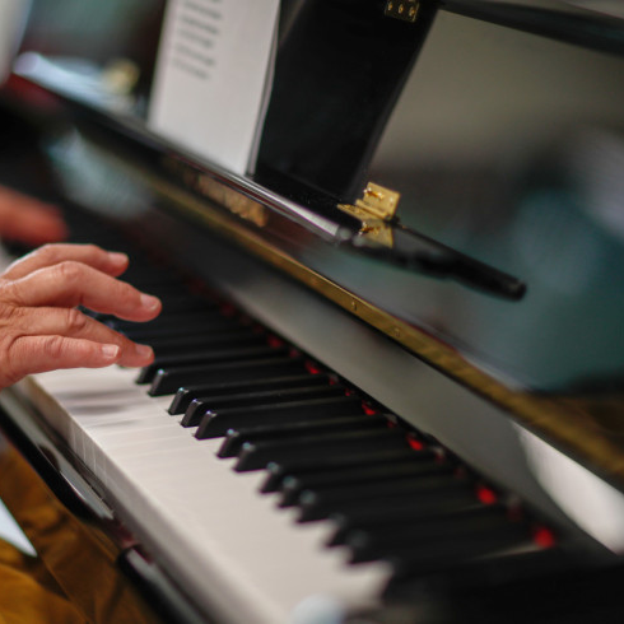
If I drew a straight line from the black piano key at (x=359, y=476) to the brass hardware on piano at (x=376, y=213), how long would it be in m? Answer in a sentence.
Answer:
The distance of the black piano key at (x=359, y=476) from the brass hardware on piano at (x=376, y=213) is about 0.188m.
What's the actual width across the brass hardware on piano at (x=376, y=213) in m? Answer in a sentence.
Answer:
For the brass hardware on piano at (x=376, y=213), the width is 0.040m.
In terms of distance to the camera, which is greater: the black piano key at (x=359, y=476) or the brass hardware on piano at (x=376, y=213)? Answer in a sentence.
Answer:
Between the black piano key at (x=359, y=476) and the brass hardware on piano at (x=376, y=213), the greater distance from the camera belongs to the brass hardware on piano.
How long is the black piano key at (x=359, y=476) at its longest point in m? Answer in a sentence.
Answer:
The length of the black piano key at (x=359, y=476) is about 0.092m.
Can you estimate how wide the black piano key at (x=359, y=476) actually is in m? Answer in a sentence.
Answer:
A gripper closing on the black piano key at (x=359, y=476) needs an opening of about 0.009m.
